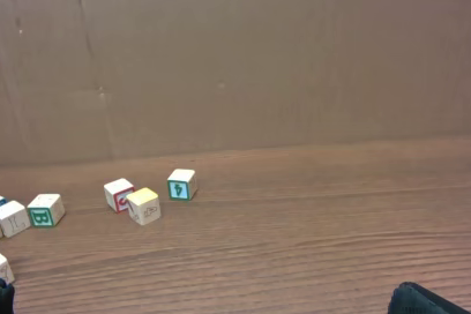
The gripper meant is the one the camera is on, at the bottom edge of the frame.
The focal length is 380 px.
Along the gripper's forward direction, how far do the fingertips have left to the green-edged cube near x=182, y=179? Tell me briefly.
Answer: About 36.4 centimetres, forward only.
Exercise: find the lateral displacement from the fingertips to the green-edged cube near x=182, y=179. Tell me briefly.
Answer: Estimate: 4.0 centimetres left.
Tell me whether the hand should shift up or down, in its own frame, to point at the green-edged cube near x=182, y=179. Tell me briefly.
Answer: It's down in the gripper's frame.
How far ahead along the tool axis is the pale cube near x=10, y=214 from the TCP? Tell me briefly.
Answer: Approximately 30.8 centimetres.
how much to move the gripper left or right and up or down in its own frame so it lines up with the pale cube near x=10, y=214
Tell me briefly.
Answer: The gripper should go 24.3 centimetres left and 17.2 centimetres down.
